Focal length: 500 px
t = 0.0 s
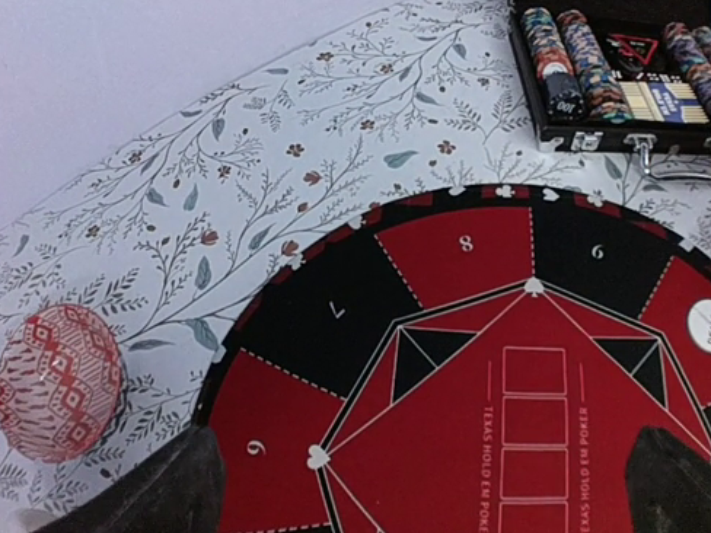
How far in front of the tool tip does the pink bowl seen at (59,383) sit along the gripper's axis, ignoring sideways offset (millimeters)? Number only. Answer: 147
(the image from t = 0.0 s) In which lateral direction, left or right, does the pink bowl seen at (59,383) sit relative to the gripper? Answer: left
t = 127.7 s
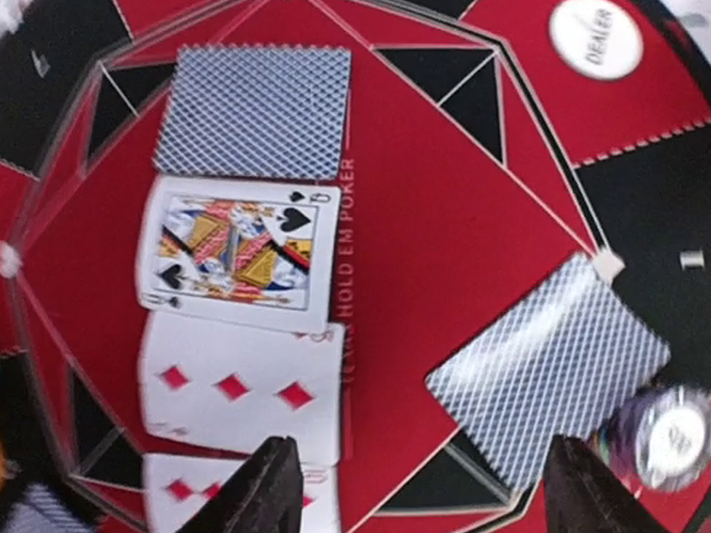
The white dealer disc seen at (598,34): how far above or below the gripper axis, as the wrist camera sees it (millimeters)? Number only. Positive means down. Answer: -69
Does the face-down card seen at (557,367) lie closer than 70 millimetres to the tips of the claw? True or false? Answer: False
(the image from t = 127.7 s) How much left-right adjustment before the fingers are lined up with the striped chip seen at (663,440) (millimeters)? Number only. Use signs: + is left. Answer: -89
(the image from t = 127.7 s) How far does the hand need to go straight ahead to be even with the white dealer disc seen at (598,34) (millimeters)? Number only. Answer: 178
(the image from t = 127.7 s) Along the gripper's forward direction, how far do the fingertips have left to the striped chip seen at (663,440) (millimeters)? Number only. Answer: 43
